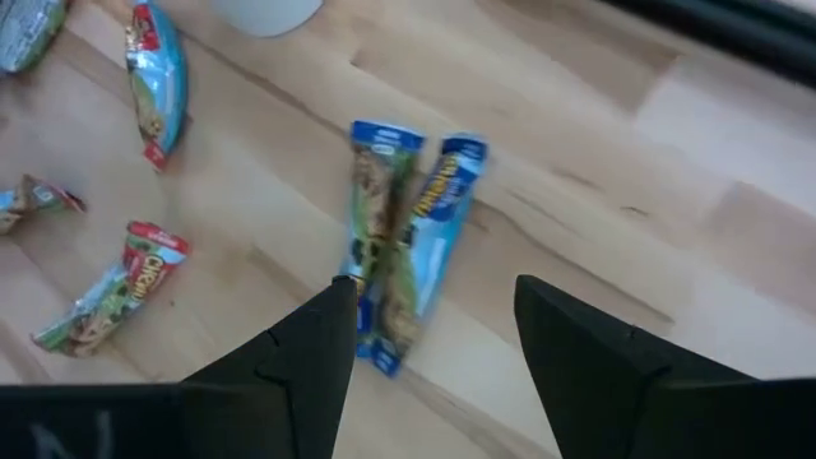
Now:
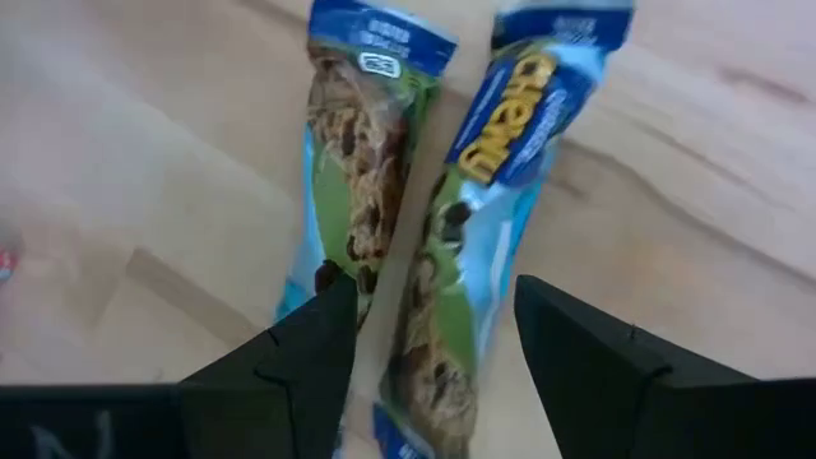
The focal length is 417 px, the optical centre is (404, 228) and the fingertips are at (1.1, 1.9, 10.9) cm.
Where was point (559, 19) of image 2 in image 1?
[466, 144]
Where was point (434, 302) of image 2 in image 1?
[397, 271]
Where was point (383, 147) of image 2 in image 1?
[383, 184]
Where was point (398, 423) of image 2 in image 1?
[379, 339]
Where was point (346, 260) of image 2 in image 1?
[364, 237]
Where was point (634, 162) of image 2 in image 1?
[510, 213]
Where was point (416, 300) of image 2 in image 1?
[389, 269]
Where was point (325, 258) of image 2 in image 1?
[355, 237]
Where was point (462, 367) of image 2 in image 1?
[409, 302]
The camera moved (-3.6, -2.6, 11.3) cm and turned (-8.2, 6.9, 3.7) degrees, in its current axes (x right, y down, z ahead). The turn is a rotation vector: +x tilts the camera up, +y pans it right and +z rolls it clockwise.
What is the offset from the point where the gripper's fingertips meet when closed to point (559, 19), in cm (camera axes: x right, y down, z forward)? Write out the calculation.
Match in image 1: (466, 144)
Lens distortion: small
With the camera's turn undone = (466, 144) rotated by (8.2, -6.9, -3.7) degrees = (409, 78)
Shift in x = 409 - 559 = -150 px
Pixels from centre = 409 - 404 = 5 px
Depth = (focal length × move right - pixels from centre × move ahead) / shift = (417 × (-3.6) - 5 × 11.3) / (-150) = (-1501.2 - 56.5) / (-150) = -1557.7 / (-150) = 10.4 cm
Right of the camera = (x - centre x) × depth / focal length = (559 - 404) × 10.4 / 417 = 3.9 cm
Down from the camera = (y - centre y) × depth / focal length = (19 - 228) × 10.4 / 417 = -5.2 cm
From the fingertips = (right, down, depth) - fingertips = (3.9, -5.2, 10.4) - (1.1, 1.9, 10.9) = (2.8, -7.1, -0.5) cm
Is that point where the fingertips would close? no
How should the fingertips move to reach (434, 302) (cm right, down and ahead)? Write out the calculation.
Match in image 1: (397, 271)
Lens distortion: small
With the camera's turn undone = (397, 271) rotated by (8.2, -6.9, -3.7) degrees = (347, 213)
Shift in y = 213 - 302 = -89 px
Pixels from centre = 213 - 228 = -15 px
Depth = (focal length × move down - pixels from centre × move ahead) / shift = (417 × (-2.6) - (-15) × 11.3) / (-89) = (-1084.2 - (-169.5)) / (-89) = -914.7 / (-89) = 10.3 cm
Right of the camera = (x - centre x) × depth / focal length = (434 - 404) × 10.3 / 417 = 0.7 cm
Down from the camera = (y - centre y) × depth / focal length = (302 - 228) × 10.3 / 417 = 1.8 cm
From the fingertips = (right, down, depth) - fingertips = (0.7, 1.8, 10.3) - (1.1, 1.9, 10.9) = (-0.4, -0.1, -0.6) cm
Is that point where the fingertips would close? yes
